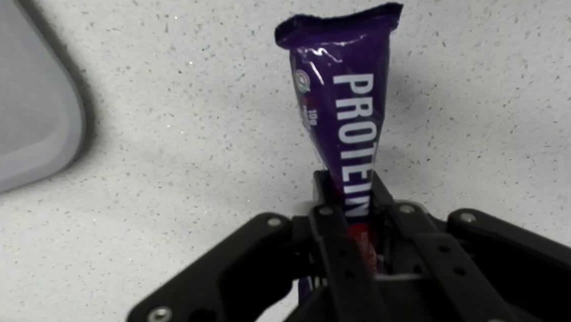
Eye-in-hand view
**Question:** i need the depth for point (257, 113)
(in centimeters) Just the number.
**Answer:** 24.2

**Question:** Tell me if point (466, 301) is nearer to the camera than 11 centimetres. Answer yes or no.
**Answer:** yes

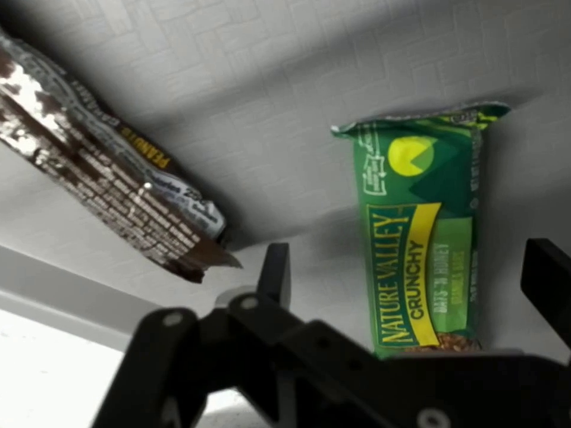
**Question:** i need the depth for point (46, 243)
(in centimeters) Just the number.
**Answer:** 19.7

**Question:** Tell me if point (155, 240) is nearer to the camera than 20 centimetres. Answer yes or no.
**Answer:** yes

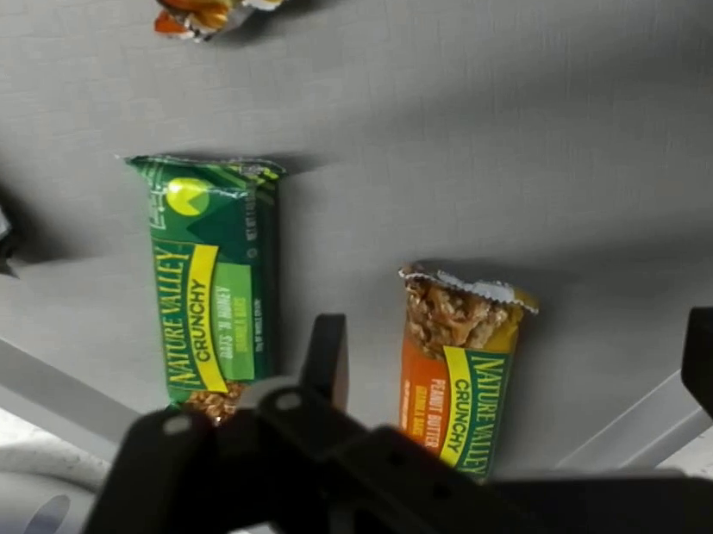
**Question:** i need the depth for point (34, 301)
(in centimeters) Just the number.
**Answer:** 26.9

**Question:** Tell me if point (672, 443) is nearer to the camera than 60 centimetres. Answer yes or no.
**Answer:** yes

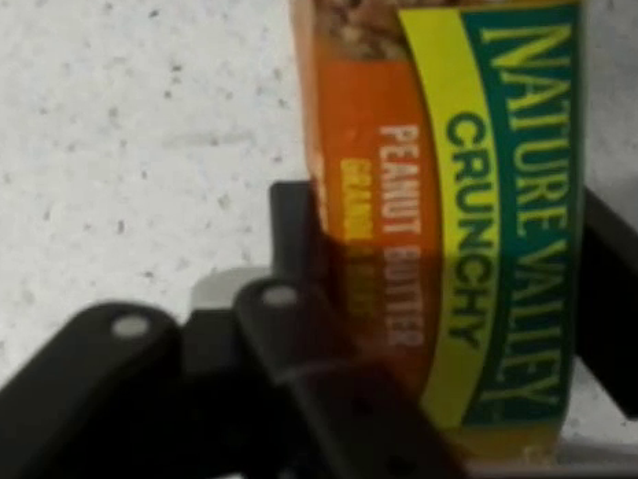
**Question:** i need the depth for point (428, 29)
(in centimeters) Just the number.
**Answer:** 12.7

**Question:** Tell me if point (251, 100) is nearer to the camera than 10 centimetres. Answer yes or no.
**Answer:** no

